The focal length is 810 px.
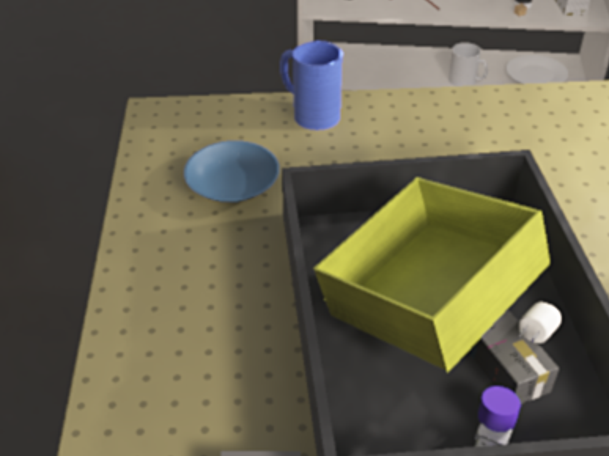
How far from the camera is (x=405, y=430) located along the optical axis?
791 mm

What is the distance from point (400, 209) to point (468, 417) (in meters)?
0.230

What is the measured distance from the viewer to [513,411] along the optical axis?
764 millimetres

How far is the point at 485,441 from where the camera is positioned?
773 millimetres

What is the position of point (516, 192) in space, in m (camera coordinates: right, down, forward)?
(0.262, -0.044, 1.024)

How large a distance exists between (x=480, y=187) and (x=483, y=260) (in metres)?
0.175

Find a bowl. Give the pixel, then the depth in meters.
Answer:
[232,170], 1.078 meters

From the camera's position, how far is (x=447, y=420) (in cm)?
79.9

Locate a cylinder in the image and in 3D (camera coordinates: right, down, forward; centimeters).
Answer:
(499, 409), at (17.8, 16.7, 76.4)

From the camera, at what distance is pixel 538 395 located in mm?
818

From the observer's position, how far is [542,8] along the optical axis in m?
2.412

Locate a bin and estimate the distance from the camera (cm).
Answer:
(431,268), 87.7 cm

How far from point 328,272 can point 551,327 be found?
223 millimetres

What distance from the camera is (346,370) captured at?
842 mm

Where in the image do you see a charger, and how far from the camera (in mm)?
(538, 323), 806 mm

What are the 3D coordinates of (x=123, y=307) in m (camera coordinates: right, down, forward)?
(-0.204, 0.090, 0.906)

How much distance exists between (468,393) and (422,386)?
1.76 inches

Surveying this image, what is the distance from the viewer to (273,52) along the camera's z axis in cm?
275.5
